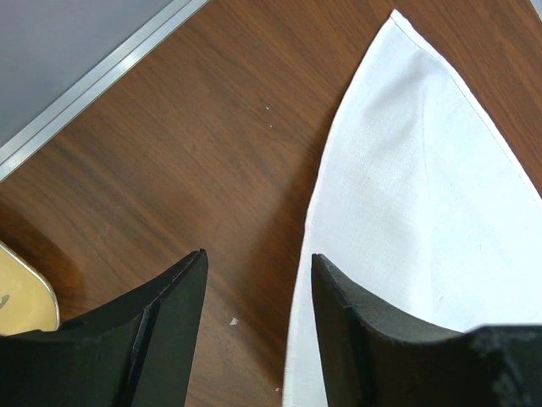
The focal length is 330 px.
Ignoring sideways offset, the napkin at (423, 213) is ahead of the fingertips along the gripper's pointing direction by 15.1 centimetres.
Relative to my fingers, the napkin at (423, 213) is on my right.
